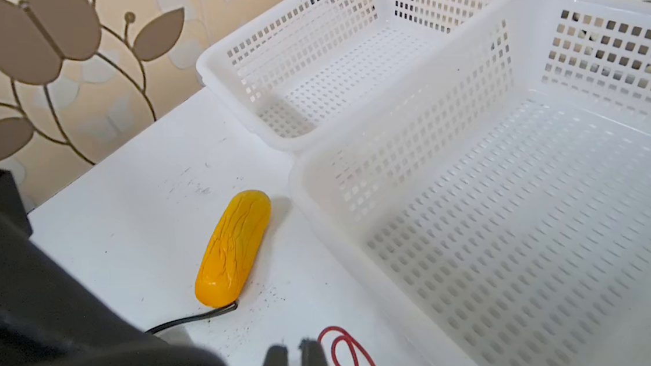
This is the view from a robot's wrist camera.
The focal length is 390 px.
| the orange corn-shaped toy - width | 48 millimetres |
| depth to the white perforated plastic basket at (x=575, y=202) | 354 millimetres |
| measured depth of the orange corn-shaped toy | 396 millimetres |
